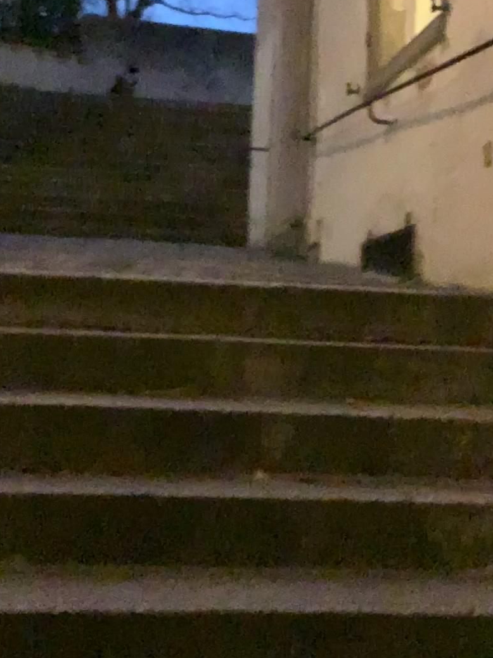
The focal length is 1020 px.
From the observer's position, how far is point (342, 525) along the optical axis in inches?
89.4

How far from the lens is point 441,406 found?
8.70ft

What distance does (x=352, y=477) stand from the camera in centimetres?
240

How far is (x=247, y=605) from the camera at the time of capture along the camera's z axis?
75.9 inches

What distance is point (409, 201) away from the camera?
4508 millimetres

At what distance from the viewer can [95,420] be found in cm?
253

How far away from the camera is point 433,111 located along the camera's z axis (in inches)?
166

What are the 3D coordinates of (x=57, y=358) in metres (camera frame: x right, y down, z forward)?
(-0.51, 0.08, 2.77)

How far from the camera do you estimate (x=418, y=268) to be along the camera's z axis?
426cm

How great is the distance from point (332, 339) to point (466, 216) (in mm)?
1068

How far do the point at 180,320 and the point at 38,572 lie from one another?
116 centimetres

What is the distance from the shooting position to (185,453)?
8.02ft

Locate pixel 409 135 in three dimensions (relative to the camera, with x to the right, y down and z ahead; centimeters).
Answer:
(73, -87, 453)

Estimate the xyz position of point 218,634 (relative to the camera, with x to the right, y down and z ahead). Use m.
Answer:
(-0.05, 0.58, 1.94)
